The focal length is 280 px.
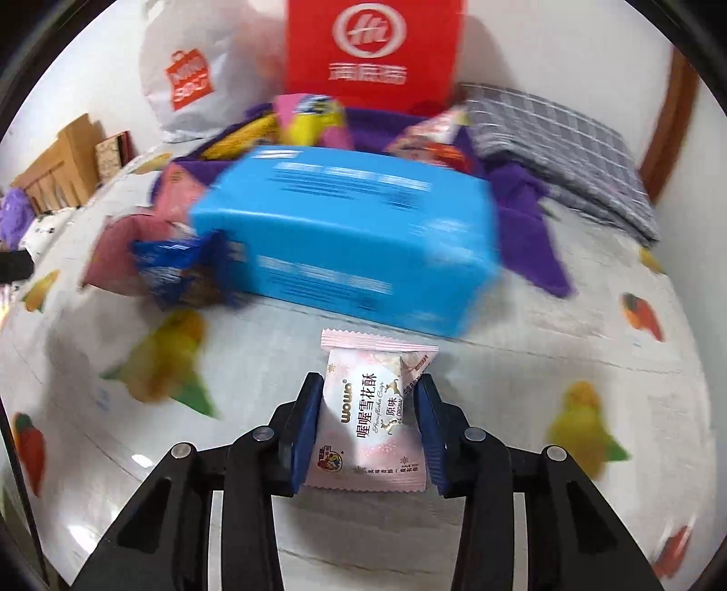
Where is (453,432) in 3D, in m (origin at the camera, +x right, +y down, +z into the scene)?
(0.025, 0.037, 0.076)

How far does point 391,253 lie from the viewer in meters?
0.121

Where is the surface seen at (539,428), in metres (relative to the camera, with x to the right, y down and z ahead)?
(0.092, 0.064, 0.121)

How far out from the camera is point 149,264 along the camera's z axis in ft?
0.387

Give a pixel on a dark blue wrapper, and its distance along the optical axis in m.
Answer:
(182, 264), 0.122 m

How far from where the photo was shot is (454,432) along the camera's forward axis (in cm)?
7.5

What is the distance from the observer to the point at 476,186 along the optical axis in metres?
0.147

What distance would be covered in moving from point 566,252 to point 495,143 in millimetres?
136

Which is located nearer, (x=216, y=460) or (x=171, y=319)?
(x=216, y=460)

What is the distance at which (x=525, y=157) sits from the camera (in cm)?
23.9

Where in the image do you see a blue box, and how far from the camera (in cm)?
(346, 241), 12.1 cm

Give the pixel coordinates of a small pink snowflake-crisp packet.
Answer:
(375, 414)

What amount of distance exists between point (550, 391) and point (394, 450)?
4.20 inches

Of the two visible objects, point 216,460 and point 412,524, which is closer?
point 216,460

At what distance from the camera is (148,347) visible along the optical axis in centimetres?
13.0

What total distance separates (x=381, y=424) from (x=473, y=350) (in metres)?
0.078

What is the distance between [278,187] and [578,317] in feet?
0.720

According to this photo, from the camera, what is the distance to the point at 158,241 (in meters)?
0.116

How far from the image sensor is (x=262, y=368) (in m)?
0.133

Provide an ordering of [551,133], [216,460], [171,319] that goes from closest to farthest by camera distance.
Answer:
[216,460] → [171,319] → [551,133]
